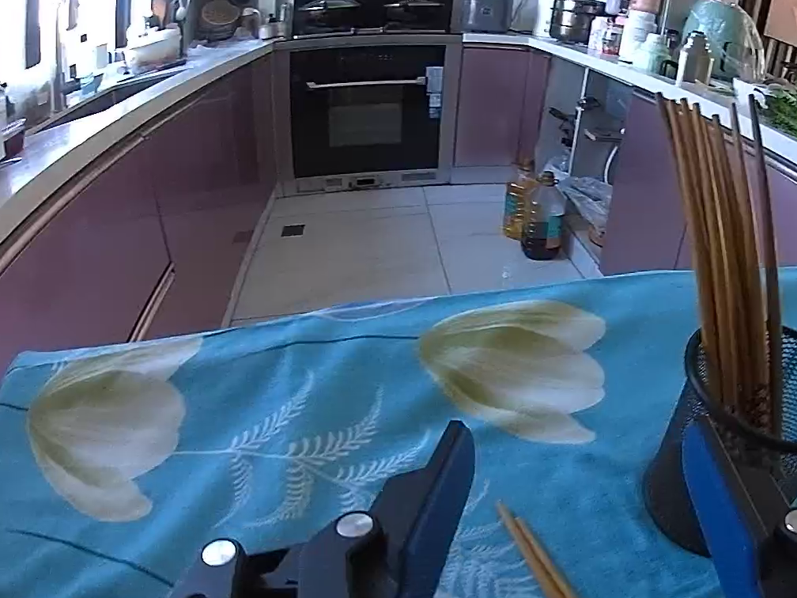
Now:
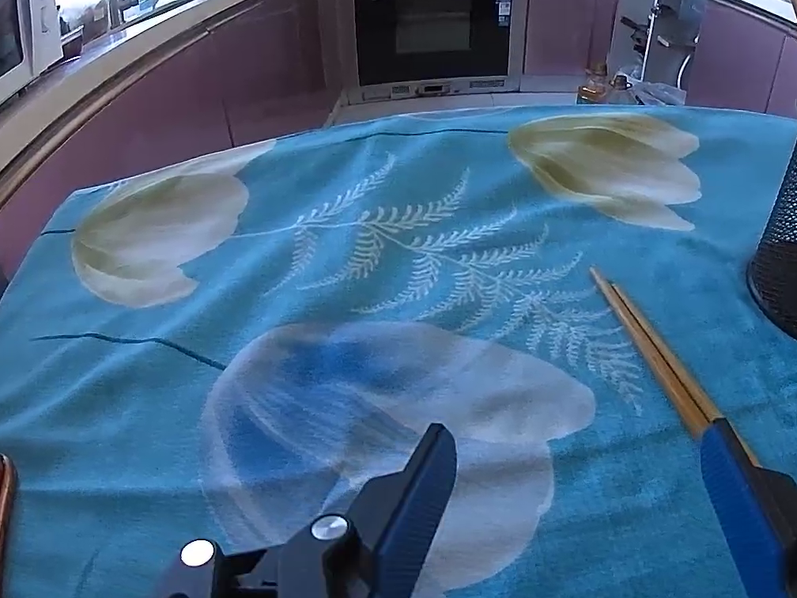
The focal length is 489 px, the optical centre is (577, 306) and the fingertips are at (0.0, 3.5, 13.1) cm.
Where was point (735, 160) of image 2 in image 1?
[639, 341]
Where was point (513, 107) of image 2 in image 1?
[424, 295]
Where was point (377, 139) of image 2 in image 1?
[296, 349]
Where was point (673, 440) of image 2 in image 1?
out of view
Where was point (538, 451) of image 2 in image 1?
out of view
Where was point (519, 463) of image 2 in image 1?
out of view
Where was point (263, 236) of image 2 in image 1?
[204, 457]
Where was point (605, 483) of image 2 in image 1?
out of view
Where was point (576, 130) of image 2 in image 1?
[483, 330]
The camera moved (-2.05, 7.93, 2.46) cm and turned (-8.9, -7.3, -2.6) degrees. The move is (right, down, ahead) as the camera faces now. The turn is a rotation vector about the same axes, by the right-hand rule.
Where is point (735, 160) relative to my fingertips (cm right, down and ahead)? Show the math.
In image 1: (639, 341)
Lens distortion: too large to triangulate
Depth by eye ≈ 32.7 cm
Right of the camera ≈ 11.4 cm
Down from the camera ≈ -10.5 cm
From the fingertips = (right, down, depth) - fingertips = (11.4, -10.5, 32.7) - (0.0, 3.5, 13.1) = (11.4, -14.0, 19.6) cm
Between the fingers? no
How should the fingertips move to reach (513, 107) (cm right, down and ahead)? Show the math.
In image 1: (424, 295)
Lens distortion: too large to triangulate
Depth by eye ≈ 32.3 cm
Right of the camera ≈ -4.5 cm
Down from the camera ≈ -14.0 cm
From the fingertips = (right, down, depth) - fingertips = (-4.5, -14.0, 32.3) - (0.0, 3.5, 13.1) = (-4.5, -17.5, 19.2) cm
Between the fingers? no
